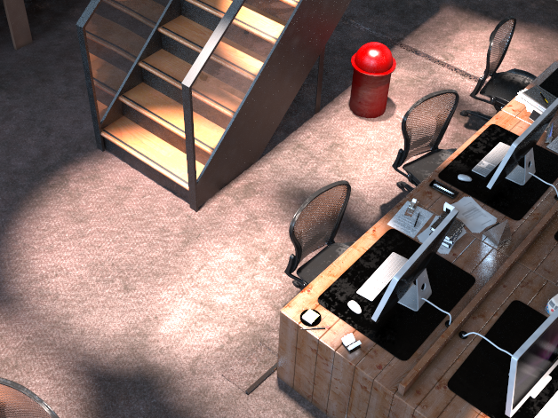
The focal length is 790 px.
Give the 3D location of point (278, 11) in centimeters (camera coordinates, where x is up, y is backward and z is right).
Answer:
(154, -605, 0)

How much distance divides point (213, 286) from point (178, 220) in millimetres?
738

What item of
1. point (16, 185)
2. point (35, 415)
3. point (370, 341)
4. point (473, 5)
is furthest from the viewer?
point (473, 5)

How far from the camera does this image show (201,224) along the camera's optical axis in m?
6.39

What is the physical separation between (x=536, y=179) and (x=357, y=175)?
162 centimetres

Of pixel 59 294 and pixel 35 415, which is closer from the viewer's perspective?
pixel 35 415

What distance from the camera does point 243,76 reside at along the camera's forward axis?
6110 mm

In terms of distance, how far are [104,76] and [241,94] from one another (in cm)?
122

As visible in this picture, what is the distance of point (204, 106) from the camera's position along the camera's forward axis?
19.3ft

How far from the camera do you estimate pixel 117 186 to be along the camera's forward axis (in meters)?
6.66

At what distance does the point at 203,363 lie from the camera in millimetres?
5496

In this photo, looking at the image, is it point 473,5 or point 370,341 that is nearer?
point 370,341

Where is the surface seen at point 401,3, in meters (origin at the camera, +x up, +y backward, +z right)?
(2.34, -8.84, 1.39)

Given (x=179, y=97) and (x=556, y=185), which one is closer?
(x=556, y=185)

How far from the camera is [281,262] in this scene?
20.1ft

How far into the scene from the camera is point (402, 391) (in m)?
4.51

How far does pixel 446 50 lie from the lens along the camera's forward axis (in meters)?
8.23

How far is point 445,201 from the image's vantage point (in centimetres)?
562

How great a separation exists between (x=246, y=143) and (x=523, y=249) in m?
2.51

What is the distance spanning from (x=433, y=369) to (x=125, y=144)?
133 inches

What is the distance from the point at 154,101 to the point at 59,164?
0.98 m

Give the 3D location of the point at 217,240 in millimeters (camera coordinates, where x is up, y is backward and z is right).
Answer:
(-251, -6273, -488)

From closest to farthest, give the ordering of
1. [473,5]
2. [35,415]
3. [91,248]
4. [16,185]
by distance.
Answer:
1. [35,415]
2. [91,248]
3. [16,185]
4. [473,5]
